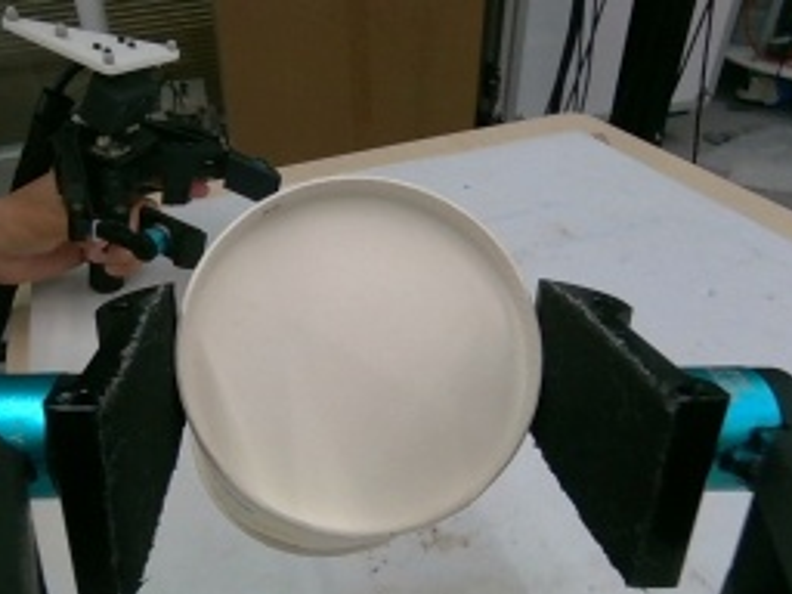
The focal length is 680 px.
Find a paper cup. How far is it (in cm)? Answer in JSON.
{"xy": [360, 338], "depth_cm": 10.1}
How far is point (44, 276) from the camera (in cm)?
44.5
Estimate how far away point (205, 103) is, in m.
2.24
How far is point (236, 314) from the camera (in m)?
0.10
